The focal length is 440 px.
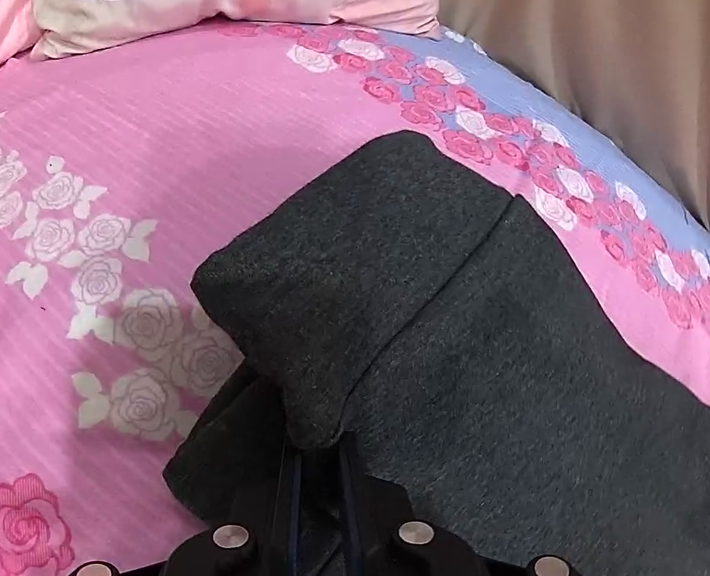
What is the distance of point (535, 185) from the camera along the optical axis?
275 mm

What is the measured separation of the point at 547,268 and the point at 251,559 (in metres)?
0.156

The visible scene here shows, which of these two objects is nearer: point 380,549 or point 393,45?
point 380,549

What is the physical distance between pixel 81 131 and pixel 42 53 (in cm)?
12.7

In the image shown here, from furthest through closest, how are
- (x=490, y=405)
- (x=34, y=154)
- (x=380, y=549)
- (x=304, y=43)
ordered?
1. (x=304, y=43)
2. (x=34, y=154)
3. (x=490, y=405)
4. (x=380, y=549)

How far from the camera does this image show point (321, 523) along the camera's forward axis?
0.110m

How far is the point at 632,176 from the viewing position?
1.181 feet

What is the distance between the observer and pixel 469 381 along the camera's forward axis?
0.140 metres

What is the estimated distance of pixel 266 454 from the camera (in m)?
0.118

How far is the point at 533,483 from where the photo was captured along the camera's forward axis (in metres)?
0.135

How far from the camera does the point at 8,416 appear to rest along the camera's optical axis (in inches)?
4.21

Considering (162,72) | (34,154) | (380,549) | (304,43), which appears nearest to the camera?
(380,549)

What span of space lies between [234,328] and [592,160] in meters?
0.353

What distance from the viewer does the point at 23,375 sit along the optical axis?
11.6 cm

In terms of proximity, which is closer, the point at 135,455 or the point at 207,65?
the point at 135,455

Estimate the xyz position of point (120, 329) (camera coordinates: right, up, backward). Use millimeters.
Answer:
(-81, -13, -138)

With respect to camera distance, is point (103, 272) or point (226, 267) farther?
point (103, 272)

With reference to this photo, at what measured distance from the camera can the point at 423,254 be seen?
14.7cm

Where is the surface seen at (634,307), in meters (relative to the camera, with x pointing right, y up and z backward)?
(0.179, -0.007, -0.241)

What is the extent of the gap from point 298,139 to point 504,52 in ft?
1.017

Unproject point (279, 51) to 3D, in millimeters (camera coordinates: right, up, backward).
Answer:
(-49, 171, -280)

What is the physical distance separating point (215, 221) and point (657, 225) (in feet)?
1.185

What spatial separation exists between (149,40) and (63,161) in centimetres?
14.9
